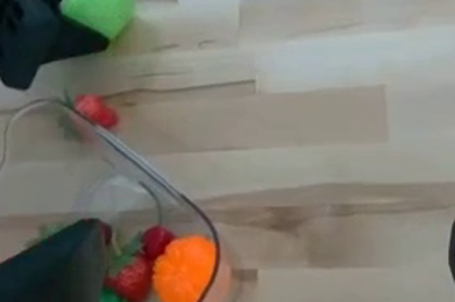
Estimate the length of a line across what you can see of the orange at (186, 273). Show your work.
Actual span: about 3.8 cm
Edges: (158, 258), (206, 285)
Apparent span = sqrt((206 - 158)^2 + (285 - 258)^2) = 55 px
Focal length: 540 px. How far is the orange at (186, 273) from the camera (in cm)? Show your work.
Depth = focal length * actual span / apparent span = 540 * 3.8 / 55 = 37.3 cm
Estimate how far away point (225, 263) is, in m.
0.382
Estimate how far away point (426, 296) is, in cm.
34.5
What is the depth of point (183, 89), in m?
0.433
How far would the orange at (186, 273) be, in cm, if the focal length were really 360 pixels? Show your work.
Depth = focal length * actual span / apparent span = 360 * 3.8 / 55 = 24.9 cm
